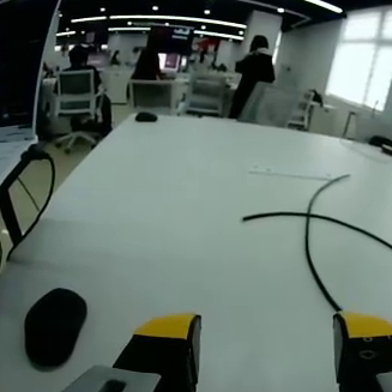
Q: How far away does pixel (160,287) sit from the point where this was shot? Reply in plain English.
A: It's roughly 306 mm from the lens.
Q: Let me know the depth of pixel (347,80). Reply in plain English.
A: 3236 mm or so.
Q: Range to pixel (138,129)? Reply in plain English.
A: It's roughly 927 mm from the lens.
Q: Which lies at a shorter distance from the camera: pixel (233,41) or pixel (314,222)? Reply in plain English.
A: The closer one is pixel (314,222).
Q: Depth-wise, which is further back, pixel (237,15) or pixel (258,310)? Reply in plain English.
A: Pixel (237,15), it's more distant.
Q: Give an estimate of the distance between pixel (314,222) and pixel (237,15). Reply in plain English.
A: roughly 6425 mm
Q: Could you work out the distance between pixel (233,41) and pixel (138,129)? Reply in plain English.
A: It comes to 5860 mm.
